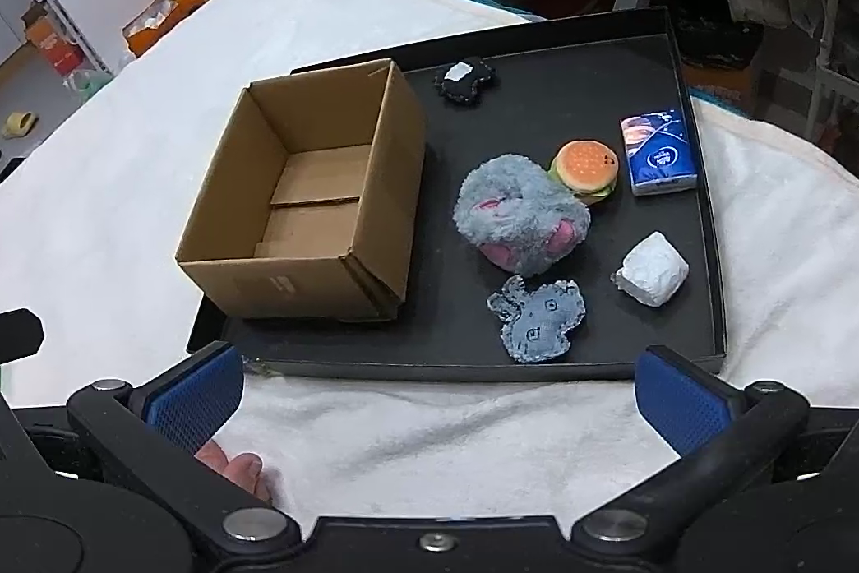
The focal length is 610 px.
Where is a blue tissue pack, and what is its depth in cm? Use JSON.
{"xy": [658, 152], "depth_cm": 45.8}
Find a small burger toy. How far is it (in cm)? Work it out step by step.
Location: (586, 170)
Opposite edges: (561, 145), (614, 191)
Apparent span = √((614 - 561)² + (191 - 145)²) = 70 px
True span ≈ 5.5 cm
Distance from the camera = focal length · true span / apparent span = 610 · 5.5 / 70 = 47.9 cm
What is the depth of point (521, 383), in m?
0.402
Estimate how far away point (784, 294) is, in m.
0.378
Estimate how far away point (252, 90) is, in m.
0.549
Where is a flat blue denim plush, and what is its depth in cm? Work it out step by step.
Location: (538, 321)
Opposite edges: (498, 320), (584, 320)
Apparent span = 584 - 498 = 86 px
True span ≈ 6.1 cm
Distance from the camera = focal length · true span / apparent span = 610 · 6.1 / 86 = 43.3 cm
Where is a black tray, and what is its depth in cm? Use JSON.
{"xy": [585, 83], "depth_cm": 55.7}
